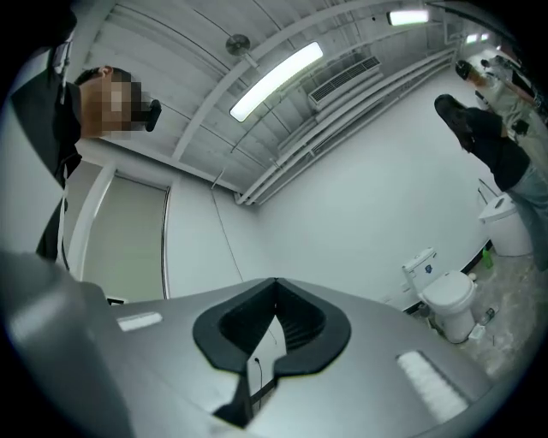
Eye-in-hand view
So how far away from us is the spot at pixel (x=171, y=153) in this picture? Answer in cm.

122.7 cm

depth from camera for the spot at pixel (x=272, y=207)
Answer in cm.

225.4 cm

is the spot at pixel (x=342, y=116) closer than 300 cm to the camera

yes

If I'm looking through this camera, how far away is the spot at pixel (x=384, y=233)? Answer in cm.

122.8 cm

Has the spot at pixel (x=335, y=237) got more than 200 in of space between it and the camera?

no

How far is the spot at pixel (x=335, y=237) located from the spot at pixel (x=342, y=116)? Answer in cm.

165.7 cm

